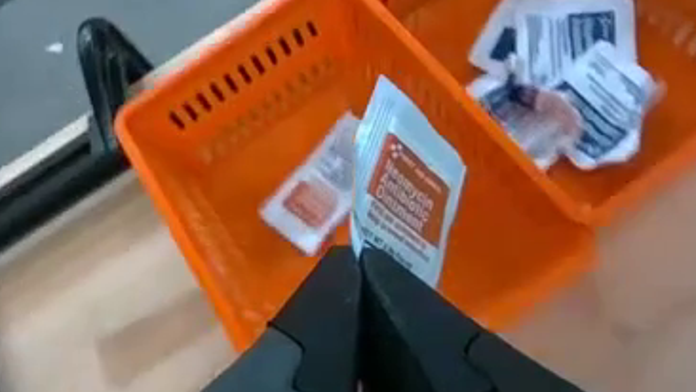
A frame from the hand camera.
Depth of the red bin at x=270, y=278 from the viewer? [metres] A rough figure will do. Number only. 0.26
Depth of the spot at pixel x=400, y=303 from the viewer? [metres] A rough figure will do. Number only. 0.08
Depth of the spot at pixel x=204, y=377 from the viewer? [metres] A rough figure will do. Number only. 0.26
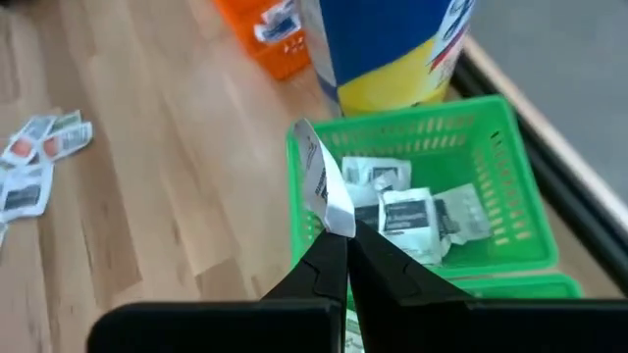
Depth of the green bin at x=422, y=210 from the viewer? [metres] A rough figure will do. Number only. 0.23
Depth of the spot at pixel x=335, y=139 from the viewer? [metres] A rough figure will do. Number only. 0.24
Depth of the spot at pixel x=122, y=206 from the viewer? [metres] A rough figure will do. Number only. 0.30
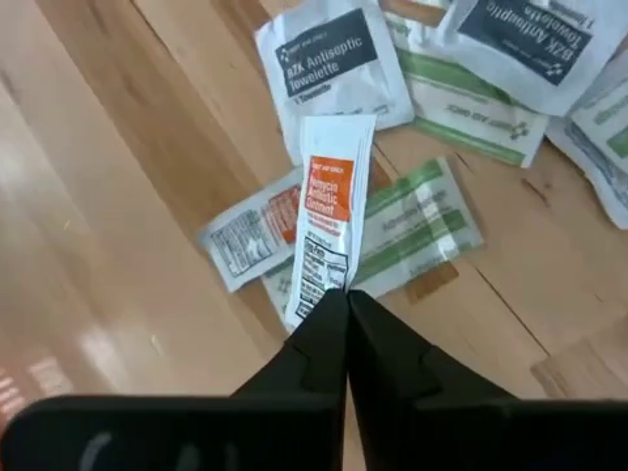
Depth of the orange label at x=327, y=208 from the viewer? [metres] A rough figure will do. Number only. 0.12
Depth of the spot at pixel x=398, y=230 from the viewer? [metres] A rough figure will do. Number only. 0.16
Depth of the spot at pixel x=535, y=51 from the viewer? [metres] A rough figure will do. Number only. 0.13
